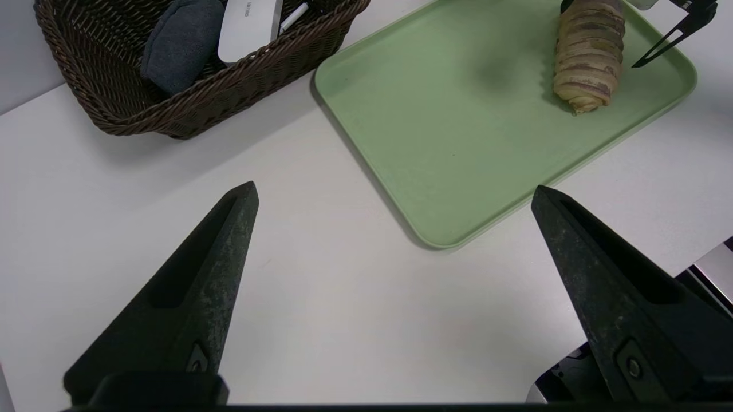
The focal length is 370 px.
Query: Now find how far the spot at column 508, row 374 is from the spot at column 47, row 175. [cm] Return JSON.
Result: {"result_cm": 55.3}
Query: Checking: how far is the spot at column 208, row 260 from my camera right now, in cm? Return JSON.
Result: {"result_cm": 8.8}
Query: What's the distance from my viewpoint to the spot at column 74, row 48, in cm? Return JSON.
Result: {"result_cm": 36.2}
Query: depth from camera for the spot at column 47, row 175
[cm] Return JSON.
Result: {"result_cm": 43.0}
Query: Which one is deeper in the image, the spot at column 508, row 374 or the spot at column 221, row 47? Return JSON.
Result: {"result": "spot at column 221, row 47"}
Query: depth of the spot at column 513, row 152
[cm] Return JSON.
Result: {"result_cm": 40.9}
